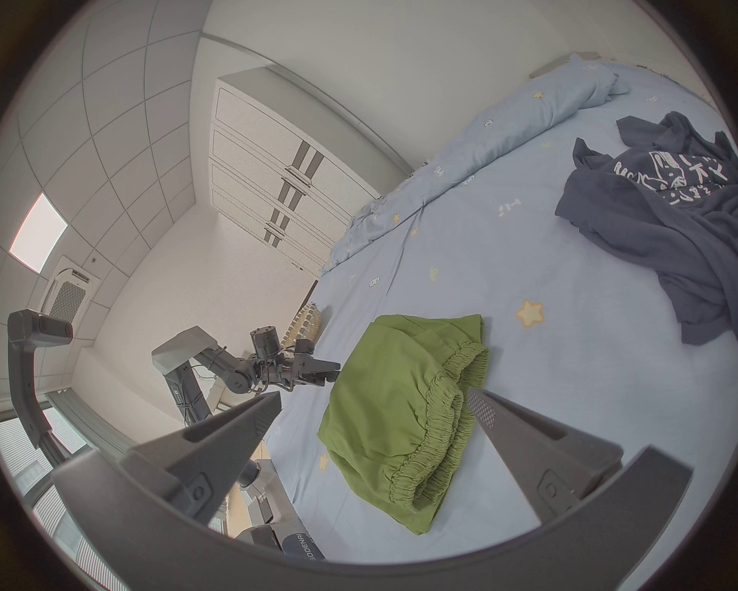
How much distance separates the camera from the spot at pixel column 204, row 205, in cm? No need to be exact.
276 cm.
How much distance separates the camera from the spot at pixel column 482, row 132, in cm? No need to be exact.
45 cm.
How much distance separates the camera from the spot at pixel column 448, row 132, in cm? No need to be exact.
113 cm.
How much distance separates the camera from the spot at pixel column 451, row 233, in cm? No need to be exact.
43 cm.
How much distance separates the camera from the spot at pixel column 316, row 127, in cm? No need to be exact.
107 cm.
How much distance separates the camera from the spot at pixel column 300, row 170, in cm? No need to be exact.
127 cm.
